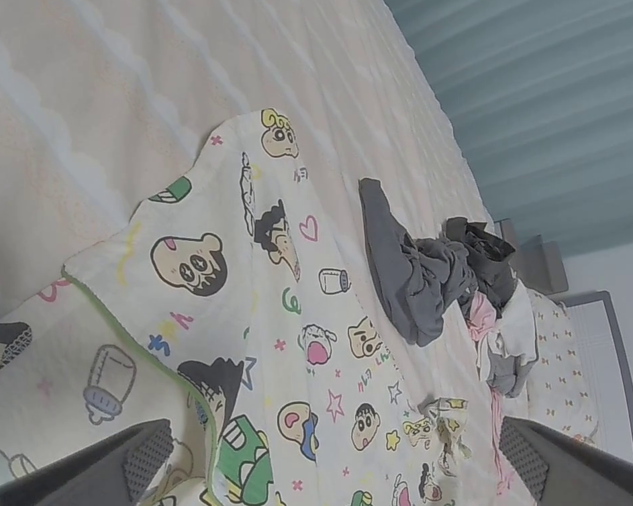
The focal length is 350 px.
How far is the spot at pixel (178, 254) from where the picture was taken, in inches? No need to be exact. Digits only. -> 8
i need the depth for the spot at pixel (437, 356)
Give it in inches. No need to be exact. Digits only. -> 19
depth from camera for the spot at pixel (629, 284)
Give it in inches. No need to be exact. Digits only. -> 54
Please report the distance between the lens and the spot at pixel (294, 159). Give it in inches. No need to be exact. Digits only. -> 12
Give the depth of the spot at pixel (149, 296) relative to the camera. Give it in inches. No need to be exact. Digits only. -> 6
